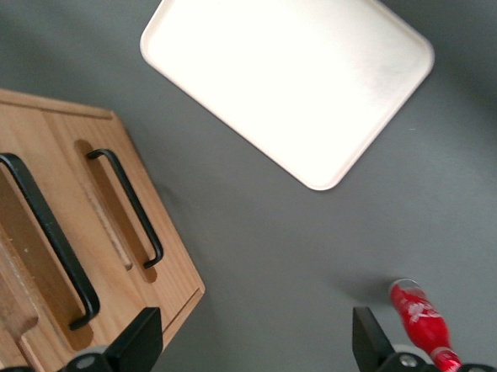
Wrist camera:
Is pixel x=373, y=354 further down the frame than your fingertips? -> Yes.
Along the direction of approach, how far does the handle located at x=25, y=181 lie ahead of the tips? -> Still 12.5 centimetres.
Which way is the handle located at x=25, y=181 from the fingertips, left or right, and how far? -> Maybe 20.1 centimetres left.
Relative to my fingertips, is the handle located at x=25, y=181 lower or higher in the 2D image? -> The handle located at x=25, y=181 is higher in the 2D image.
